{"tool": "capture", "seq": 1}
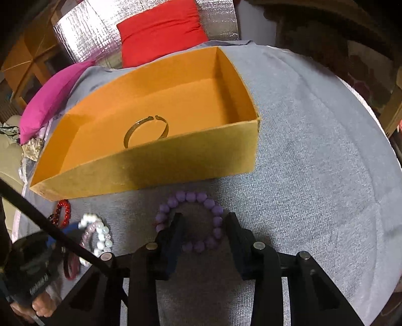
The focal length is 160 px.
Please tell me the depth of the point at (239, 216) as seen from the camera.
12.3 cm.
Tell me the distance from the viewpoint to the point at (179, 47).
45.9 cm.
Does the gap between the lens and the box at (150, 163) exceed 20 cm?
No.
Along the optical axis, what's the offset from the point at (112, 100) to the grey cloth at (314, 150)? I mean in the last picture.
-10.8 cm.
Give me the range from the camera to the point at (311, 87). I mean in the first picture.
18.0 cm.
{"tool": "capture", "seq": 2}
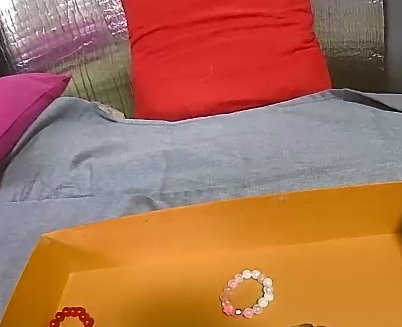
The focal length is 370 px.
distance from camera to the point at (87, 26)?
87.6 cm.
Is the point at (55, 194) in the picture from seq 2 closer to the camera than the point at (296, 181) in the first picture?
No.
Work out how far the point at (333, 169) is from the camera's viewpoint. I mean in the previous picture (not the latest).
11.9 cm.
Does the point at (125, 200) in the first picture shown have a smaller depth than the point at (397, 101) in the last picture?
Yes.
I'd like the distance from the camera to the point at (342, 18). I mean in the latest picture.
80.2 cm.
